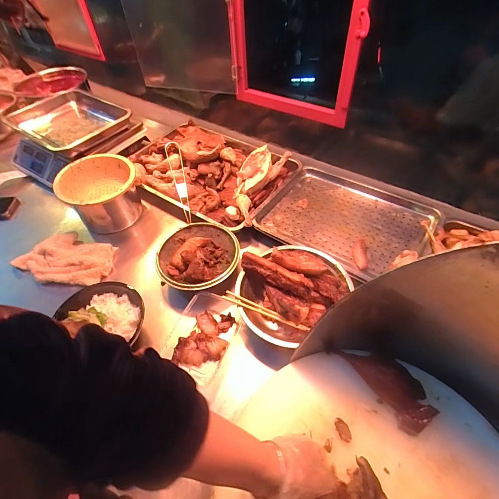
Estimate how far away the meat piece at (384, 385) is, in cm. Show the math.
Endpoints: (343, 351), (414, 436)
Physical size: about 17.0 cm
Apparent size = sqrt((414 - 343)^2 + (436 - 351)^2) = 111 px
Focal length: about 300 px
Depth = focal length * physical size / apparent size = 300 * 17.0 / 111 = 45.9 cm
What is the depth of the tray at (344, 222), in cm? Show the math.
Endpoints: (280, 189), (423, 254)
Physical size: about 38.7 cm
Apparent size = sqrt((423 - 280)^2 + (254 - 189)^2) = 157 px
Depth = focal length * physical size / apparent size = 300 * 38.7 / 157 = 73.9 cm
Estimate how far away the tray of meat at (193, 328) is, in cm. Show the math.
Endpoints: (222, 297), (183, 369)
Physical size: about 15.6 cm
Apparent size = sqrt((222 - 183)^2 + (369 - 297)^2) = 82 px
Depth = focal length * physical size / apparent size = 300 * 15.6 / 82 = 57.1 cm
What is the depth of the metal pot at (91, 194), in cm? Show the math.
Endpoints: (54, 194), (137, 194)
Physical size: about 22.0 cm
Apparent size = 137 - 54 = 83 px
Depth = focal length * physical size / apparent size = 300 * 22.0 / 83 = 79.5 cm
